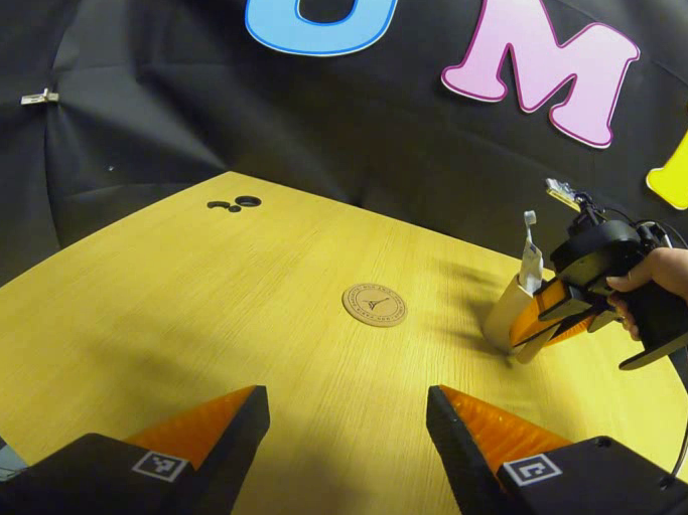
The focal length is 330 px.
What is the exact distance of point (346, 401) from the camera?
11.24 inches

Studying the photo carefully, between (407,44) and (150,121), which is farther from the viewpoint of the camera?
(150,121)

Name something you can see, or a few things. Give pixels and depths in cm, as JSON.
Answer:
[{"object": "yellow wooden table", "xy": [162, 304], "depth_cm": 33.6}, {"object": "cup", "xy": [505, 316], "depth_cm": 38.6}, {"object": "round brown coaster", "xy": [374, 304], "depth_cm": 42.6}]

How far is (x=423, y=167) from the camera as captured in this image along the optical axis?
1.944 feet

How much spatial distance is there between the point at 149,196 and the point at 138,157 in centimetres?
10.9

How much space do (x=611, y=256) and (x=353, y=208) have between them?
0.524 meters

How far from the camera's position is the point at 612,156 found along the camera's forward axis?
1.464 ft

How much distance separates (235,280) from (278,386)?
18.2 centimetres

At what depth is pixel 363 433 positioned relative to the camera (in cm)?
25.6

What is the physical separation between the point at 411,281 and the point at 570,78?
1.699 ft

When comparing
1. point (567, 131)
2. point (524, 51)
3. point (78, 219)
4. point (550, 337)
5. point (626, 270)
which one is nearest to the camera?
point (626, 270)

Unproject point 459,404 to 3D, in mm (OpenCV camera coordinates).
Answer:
(52, 76, 125)

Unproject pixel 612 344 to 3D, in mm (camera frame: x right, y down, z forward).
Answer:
(529, 199, 450)

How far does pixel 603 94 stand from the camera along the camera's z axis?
37.3cm

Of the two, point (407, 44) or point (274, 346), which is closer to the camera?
point (274, 346)

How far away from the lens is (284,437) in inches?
9.32

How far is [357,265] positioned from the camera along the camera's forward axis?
1.648 feet

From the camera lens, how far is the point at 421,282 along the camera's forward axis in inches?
19.57
